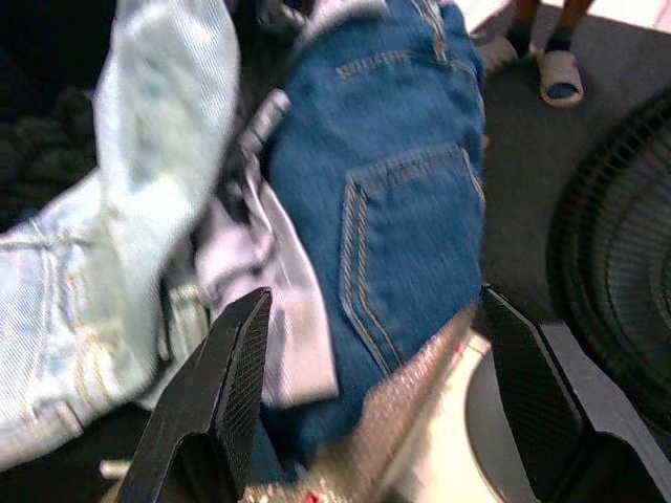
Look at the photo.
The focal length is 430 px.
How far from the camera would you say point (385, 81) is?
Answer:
19.0cm
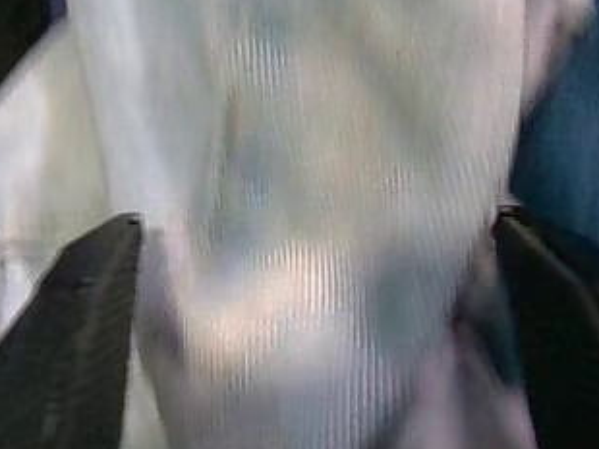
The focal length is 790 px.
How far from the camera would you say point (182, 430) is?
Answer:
10.9cm
